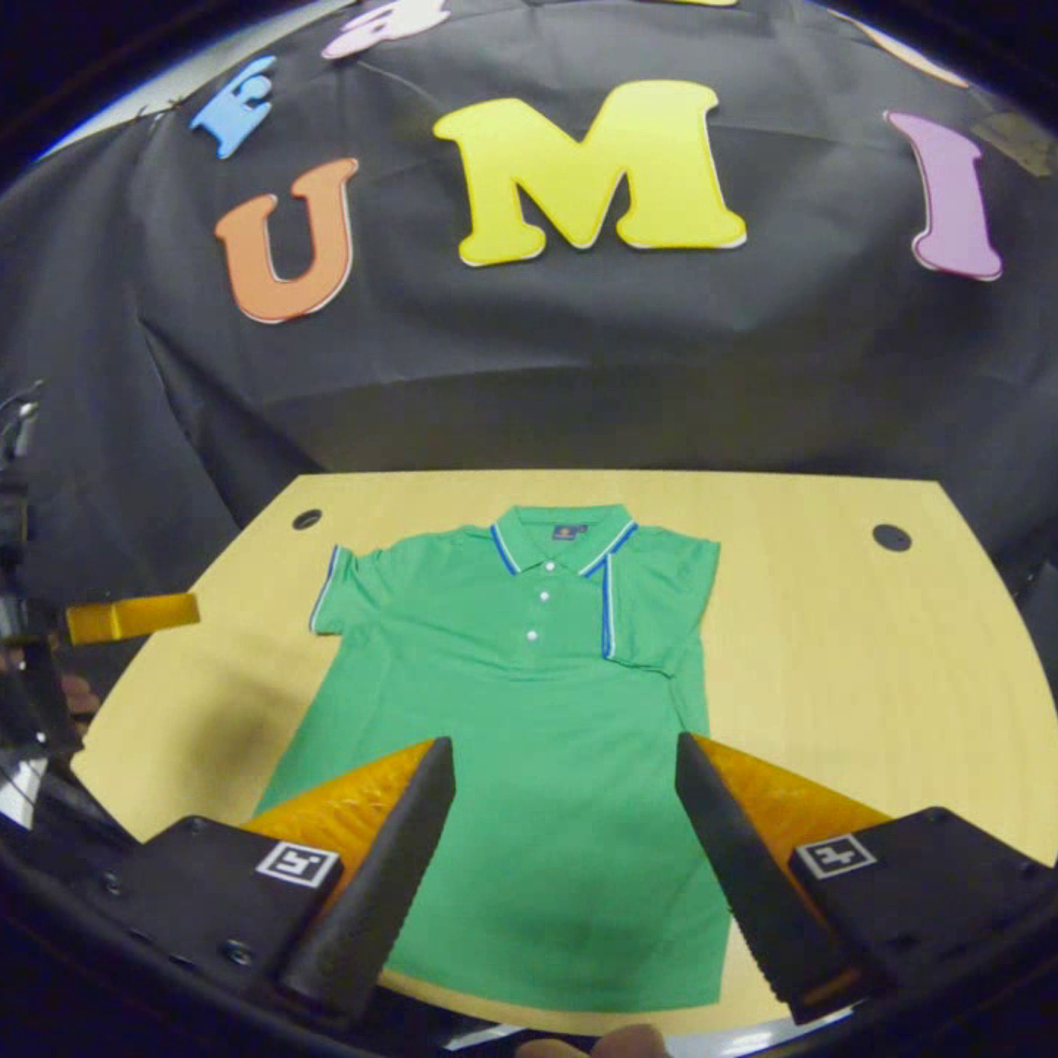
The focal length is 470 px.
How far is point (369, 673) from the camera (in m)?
0.42
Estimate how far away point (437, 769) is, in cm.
12.4
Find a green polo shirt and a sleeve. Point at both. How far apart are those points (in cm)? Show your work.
Green polo shirt: at (516, 622), depth ~ 46.0 cm
Sleeve: at (659, 578), depth ~ 47.5 cm
Gap across the image ~ 15.4 cm
Depth gap = 47.5 - 46.0 = 1.5 cm
Straight-line distance = sqrt(gap across the image**2 + depth gap**2) = sqrt(15.4**2 + 1.5**2) = 15.5 cm
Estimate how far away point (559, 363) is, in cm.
56.4
